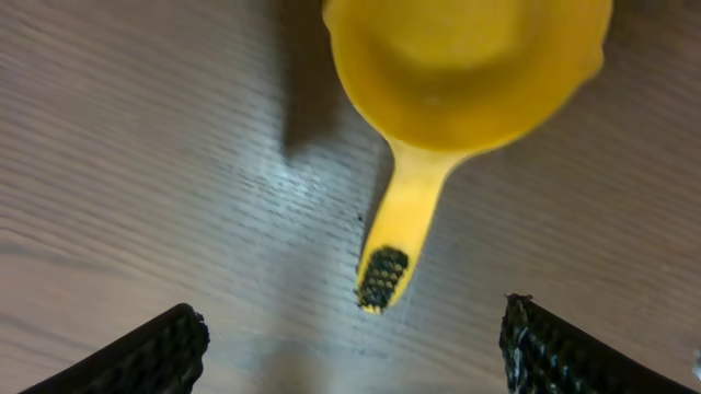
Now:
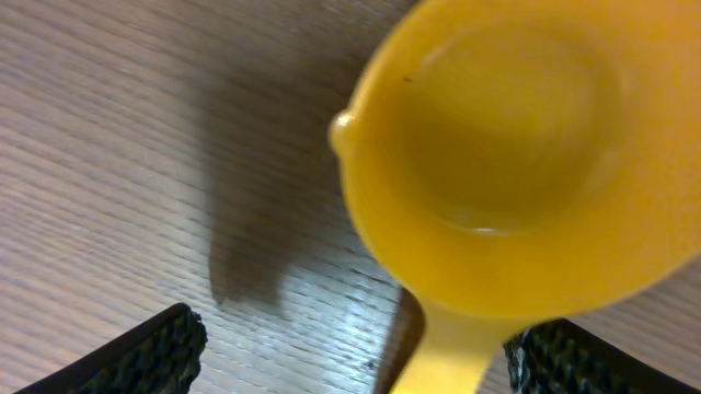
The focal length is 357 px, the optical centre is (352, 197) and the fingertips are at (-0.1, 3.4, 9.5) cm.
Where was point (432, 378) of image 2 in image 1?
[399, 208]
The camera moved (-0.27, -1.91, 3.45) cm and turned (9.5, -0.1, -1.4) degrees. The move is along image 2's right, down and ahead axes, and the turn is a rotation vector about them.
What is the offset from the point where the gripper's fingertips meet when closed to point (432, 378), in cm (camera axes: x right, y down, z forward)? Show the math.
Same point in image 1: (399, 208)
Lens distortion: small
Without the rotation = (399, 208) rotated by (-9.5, 0.1, 1.4) degrees = (400, 269)
Parallax in y = 269 - 378 = -109 px
Pixels from centre = 269 - 197 = 72 px
Depth = (focal length * move down - pixels from centre * move ahead) / parallax = (357 * (-1.91) - 72 * 3.45) / (-109) = (-681.87 - 248.4) / (-109) = -930.27 / (-109) = 8.5 cm
Right of the camera = (x - centre x) * depth / focal length = (432 - 352) * 8.5 / 357 = 1.9 cm
Down from the camera = (y - centre y) * depth / focal length = (378 - 197) * 8.5 / 357 = 4.3 cm
From the fingertips = (right, down, depth) - fingertips = (1.9, 4.3, 8.5) - (-0.1, 3.4, 9.5) = (2.0, 0.9, -1.0) cm
Between the fingers? maybe
